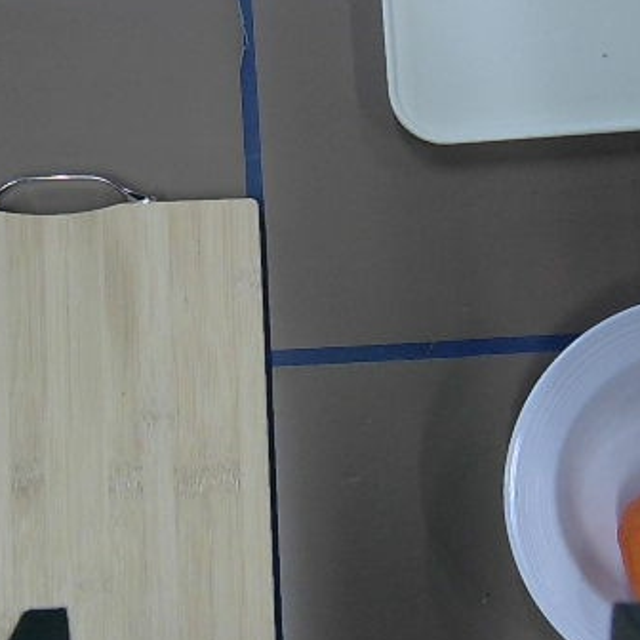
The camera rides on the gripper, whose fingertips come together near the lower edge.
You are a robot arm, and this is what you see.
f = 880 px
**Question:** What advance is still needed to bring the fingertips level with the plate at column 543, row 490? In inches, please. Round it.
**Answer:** Looking down the gripper's axis, the fingertips are behind the plate at column 543, row 490 by 13 in.

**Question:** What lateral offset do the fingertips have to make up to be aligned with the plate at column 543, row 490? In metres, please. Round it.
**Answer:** Measured left/right from the fingertips, the plate at column 543, row 490 sits 0.15 m to the right.

